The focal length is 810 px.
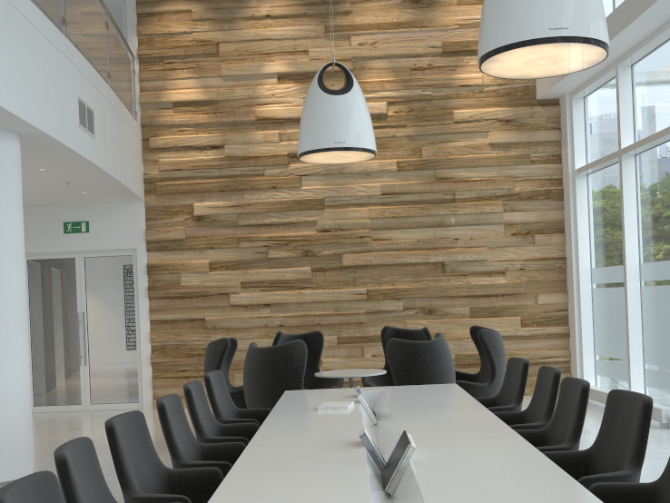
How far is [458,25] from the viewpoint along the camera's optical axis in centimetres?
1189

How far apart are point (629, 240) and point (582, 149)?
2.08 metres

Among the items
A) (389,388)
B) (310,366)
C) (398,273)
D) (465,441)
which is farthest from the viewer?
(398,273)

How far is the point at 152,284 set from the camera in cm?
1196

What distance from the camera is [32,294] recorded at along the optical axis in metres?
12.2

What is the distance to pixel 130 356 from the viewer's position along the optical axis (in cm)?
1204

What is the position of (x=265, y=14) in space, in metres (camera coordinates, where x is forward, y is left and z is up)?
(12.05, 1.02, 3.47)

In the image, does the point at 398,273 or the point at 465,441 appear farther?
the point at 398,273

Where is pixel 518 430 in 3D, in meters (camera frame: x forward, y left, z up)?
(5.14, -1.19, -1.16)

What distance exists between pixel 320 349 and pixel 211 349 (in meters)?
1.93

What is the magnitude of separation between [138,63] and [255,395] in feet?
21.5

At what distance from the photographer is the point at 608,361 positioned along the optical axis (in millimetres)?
10746

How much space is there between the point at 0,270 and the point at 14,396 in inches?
42.7

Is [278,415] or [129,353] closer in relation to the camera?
[278,415]

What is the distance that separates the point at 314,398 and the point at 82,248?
6.82m

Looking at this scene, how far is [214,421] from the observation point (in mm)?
5877

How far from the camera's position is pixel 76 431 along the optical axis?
10.0 m

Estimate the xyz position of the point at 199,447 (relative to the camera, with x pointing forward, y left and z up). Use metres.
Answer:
(5.08, 0.86, -1.25)

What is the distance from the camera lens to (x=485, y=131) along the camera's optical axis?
11783 mm

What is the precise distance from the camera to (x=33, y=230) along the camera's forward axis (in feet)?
39.7

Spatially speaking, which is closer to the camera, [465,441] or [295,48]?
[465,441]

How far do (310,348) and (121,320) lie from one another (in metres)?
3.41

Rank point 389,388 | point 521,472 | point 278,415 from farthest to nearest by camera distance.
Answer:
1. point 389,388
2. point 278,415
3. point 521,472
